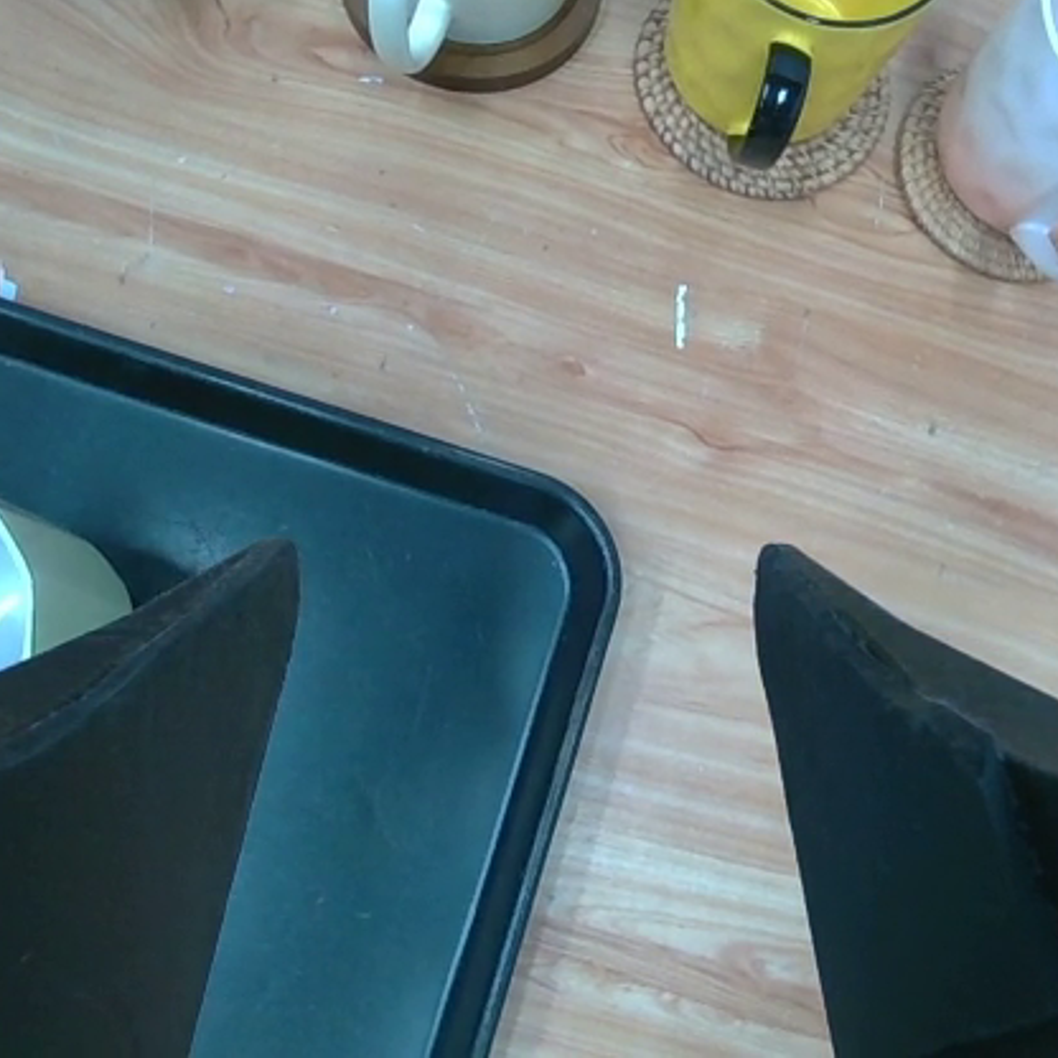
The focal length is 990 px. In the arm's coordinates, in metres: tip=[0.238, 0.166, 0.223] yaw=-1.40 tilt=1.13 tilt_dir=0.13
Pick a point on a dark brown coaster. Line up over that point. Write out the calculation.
Dark brown coaster: pixel (568, 31)
Where the gripper would land: (488, 646)
Gap right in the picture ≈ 0.026 m
Gap up in the picture ≈ 0.241 m
Picture right, in the arm's axes = (cos(yaw), sin(yaw)) = (cos(-1.40), sin(-1.40)) = (0.170, -0.985)
Picture up, in the arm's axes = (-sin(yaw), cos(yaw)) = (0.985, 0.170)
Move = gap right * picture right + gap up * picture up = 0.026 * (0.170, -0.985) + 0.241 * (0.985, 0.170) = (0.242, 0.015) m
Target = tip + move = (0.238, 0.166) + (0.242, 0.015) = (0.480, 0.181) m
Distance to move = sqrt(0.242^2 + 0.015^2) = 0.242 m
Lined up to begin with (within 0.02 m)? 0.242 >= 0.02, so no
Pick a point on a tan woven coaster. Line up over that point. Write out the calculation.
Tan woven coaster: pixel (677, 108)
Where the gripper would land: (488, 646)
Gap right in the picture ≈ 0.071 m
Gap up in the picture ≈ 0.214 m
Picture right, in the arm's axes = (cos(yaw), sin(yaw)) = (cos(-1.40), sin(-1.40)) = (0.170, -0.985)
Picture up, in the arm's axes = (-sin(yaw), cos(yaw)) = (0.985, 0.170)
Move = gap right * picture right + gap up * picture up = 0.071 * (0.170, -0.985) + 0.214 * (0.985, 0.170) = (0.223, -0.034) m
Target = tip + move = (0.238, 0.166) + (0.223, -0.034) = (0.461, 0.132) m
Distance to move = sqrt(0.223^2 + (-0.034)^2) = 0.226 m
Lined up to begin with (within 0.02 m)? 0.226 >= 0.02, so no
